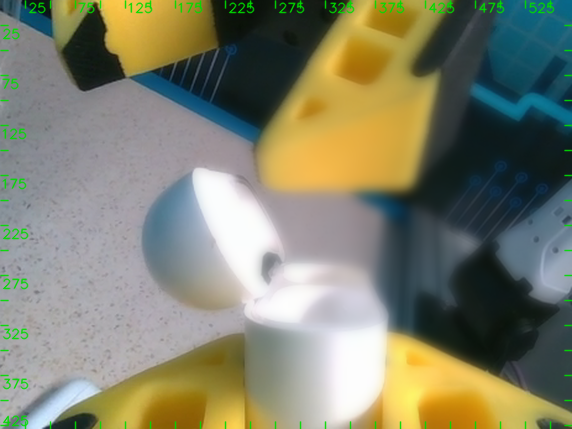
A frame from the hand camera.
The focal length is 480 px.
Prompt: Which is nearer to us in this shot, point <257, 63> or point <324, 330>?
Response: point <324, 330>

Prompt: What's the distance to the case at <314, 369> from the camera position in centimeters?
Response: roughly 6.3cm

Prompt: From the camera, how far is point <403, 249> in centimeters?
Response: roughly 68.9cm

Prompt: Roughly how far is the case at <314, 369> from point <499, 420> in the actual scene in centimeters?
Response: roughly 2.5cm

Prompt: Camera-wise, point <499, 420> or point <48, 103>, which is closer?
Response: point <499, 420>

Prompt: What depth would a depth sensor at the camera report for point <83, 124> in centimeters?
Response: roughly 58.4cm

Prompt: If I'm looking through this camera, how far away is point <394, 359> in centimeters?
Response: roughly 7.8cm

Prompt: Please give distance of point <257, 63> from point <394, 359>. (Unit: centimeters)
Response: roughly 69.4cm

